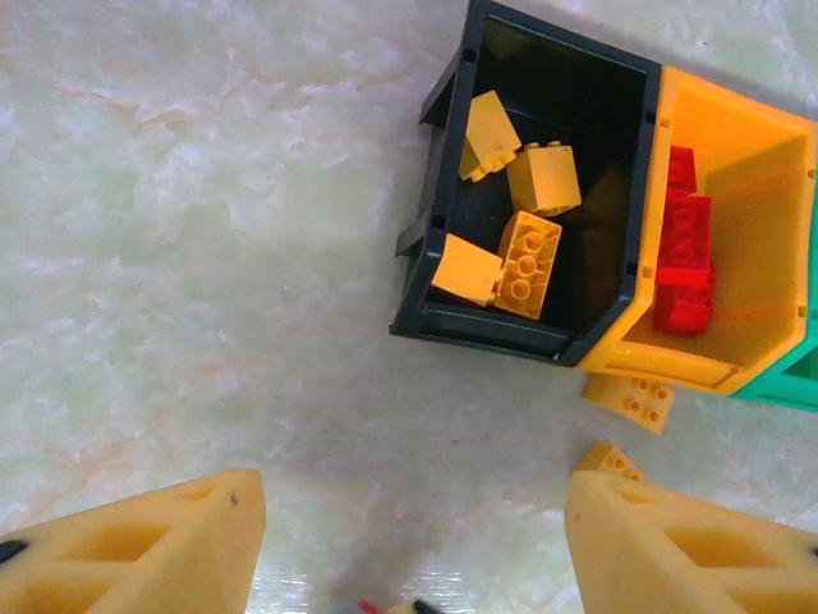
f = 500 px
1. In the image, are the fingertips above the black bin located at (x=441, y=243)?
No
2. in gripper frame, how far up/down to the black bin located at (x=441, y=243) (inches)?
Down by 0.8 in
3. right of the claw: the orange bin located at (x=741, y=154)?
Yes
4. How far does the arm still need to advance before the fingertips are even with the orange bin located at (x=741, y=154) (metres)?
About 0.292 m
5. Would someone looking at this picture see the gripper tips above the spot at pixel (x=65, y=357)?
No
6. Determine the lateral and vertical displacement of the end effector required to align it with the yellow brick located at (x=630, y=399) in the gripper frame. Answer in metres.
Right by 0.142 m / down by 0.144 m
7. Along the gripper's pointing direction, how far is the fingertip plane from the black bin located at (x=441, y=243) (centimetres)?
About 16.3 cm
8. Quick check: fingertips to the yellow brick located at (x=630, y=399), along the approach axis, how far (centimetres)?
About 19.4 cm
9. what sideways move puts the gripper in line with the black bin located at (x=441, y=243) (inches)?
Right by 0.5 in
